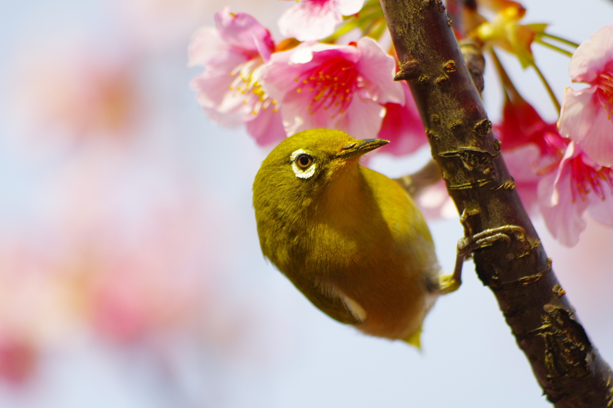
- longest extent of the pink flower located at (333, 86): 3.6 cm
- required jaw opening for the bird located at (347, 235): 3.8 cm
